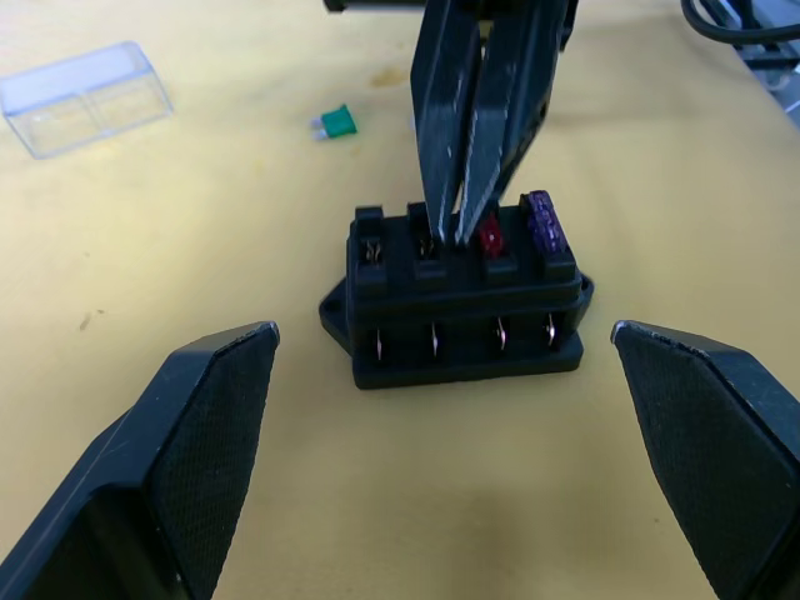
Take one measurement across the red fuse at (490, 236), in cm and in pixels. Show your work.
Actual size ~ 1.0 cm
Opposite edges: (485, 220), (497, 256)
Size in pixels = sqrt((497 - 485)**2 + (256 - 220)**2) = 38 px
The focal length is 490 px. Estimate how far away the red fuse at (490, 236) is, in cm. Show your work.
Distance = focal length * actual size / size in pixels = 490 * 1.0 / 38 = 12.9 cm
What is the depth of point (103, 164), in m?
0.21
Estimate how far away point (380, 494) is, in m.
0.12
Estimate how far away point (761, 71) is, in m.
0.23
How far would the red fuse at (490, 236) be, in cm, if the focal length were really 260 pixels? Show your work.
Distance = focal length * actual size / size in pixels = 260 * 1.0 / 38 = 6.8 cm
